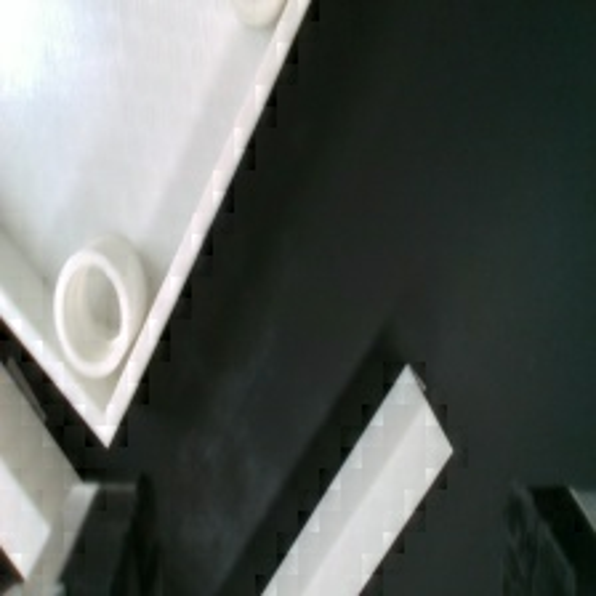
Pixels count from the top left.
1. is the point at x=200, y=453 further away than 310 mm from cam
Nope.
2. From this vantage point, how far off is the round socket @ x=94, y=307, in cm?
About 20.8 cm from the camera.
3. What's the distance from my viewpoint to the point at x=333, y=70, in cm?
The camera is 20.5 cm from the point at x=333, y=70.
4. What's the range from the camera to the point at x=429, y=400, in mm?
That's 231 mm.
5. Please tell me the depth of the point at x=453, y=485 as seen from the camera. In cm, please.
About 23.9 cm.
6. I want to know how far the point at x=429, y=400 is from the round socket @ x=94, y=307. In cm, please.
My estimate is 17.7 cm.
